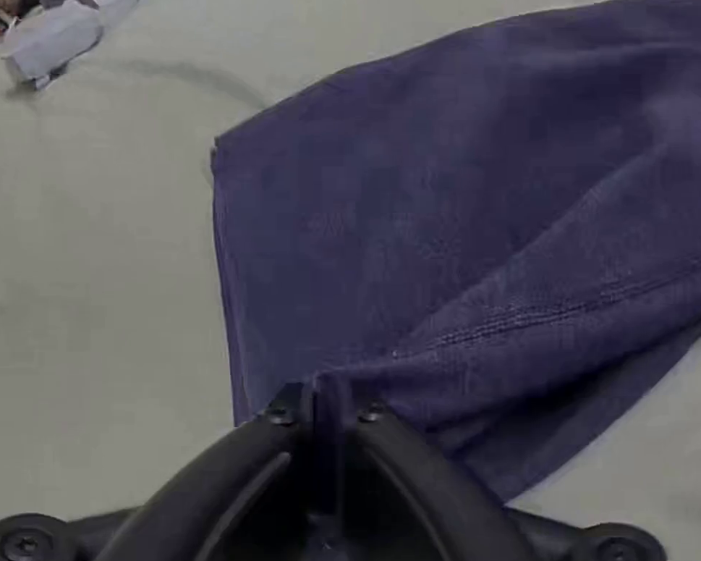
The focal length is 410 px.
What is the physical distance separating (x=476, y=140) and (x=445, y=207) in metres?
0.035

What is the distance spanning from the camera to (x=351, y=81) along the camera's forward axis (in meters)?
0.199

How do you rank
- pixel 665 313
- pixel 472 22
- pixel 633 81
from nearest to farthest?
pixel 665 313, pixel 633 81, pixel 472 22

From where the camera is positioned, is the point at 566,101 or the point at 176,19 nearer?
the point at 566,101

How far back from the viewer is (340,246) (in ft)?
0.517

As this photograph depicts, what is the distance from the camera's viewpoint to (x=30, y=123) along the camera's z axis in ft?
1.038

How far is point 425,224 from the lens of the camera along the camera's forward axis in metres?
0.152

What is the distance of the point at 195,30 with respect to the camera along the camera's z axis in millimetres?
315

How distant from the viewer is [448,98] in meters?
0.175

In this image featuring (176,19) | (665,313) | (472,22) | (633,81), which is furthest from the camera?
(176,19)

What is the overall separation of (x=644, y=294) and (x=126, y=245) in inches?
9.33

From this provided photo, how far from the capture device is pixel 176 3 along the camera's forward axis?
0.370 metres

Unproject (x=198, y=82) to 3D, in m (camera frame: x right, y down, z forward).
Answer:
(-0.111, -0.143, 0.263)

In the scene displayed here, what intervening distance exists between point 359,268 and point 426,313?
3.0 centimetres

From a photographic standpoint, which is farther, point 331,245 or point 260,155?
point 260,155

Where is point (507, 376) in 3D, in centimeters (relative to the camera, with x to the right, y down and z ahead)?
(4.8, 3.0, 12.0)

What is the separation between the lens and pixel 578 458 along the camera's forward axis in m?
0.120

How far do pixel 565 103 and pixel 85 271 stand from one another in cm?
26.2

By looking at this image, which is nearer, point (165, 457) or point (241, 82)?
point (165, 457)

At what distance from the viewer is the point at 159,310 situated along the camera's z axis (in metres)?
0.177

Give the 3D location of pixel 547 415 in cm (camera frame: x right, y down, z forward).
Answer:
(6.3, 4.5, 12.1)

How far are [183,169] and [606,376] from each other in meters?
0.229

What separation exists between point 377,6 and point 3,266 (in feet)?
1.108
